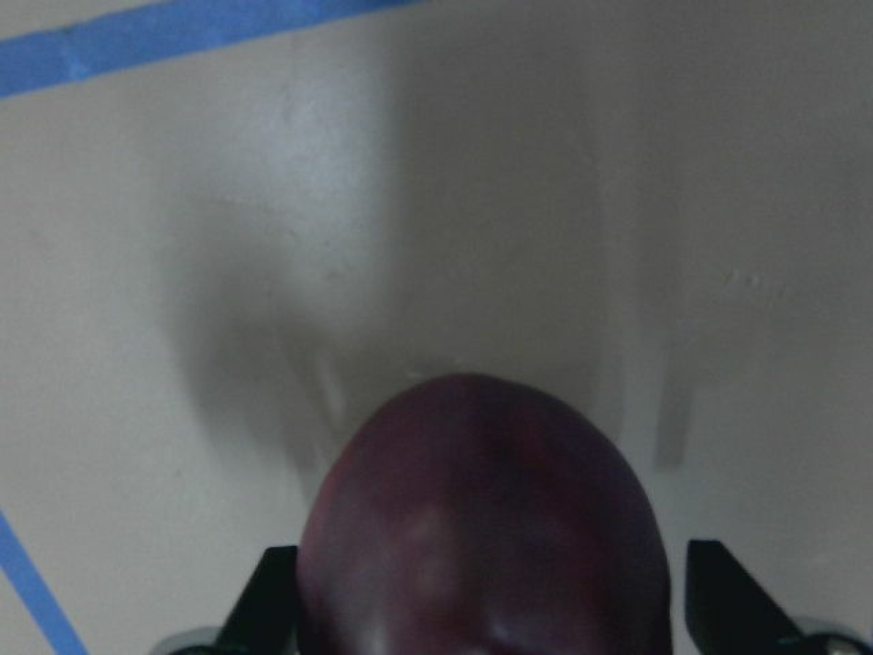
(1) I want to touch the maroon apple seen at (480, 524). How should I move, in my own frame?
(A) left by 0.5 centimetres, down by 2.6 centimetres and back by 4.1 centimetres (B) left by 0.5 centimetres, up by 2.6 centimetres and back by 4.1 centimetres
Solution: (B)
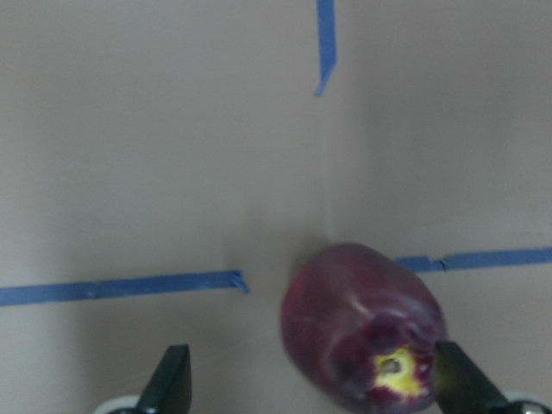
(2) I want to touch the maroon apple seen at (363, 323). How should I move, in my own frame?
(A) right by 2.4 centimetres, up by 0.7 centimetres and forward by 1.2 centimetres (B) left by 2.4 centimetres, up by 0.7 centimetres and forward by 1.2 centimetres
Solution: (A)
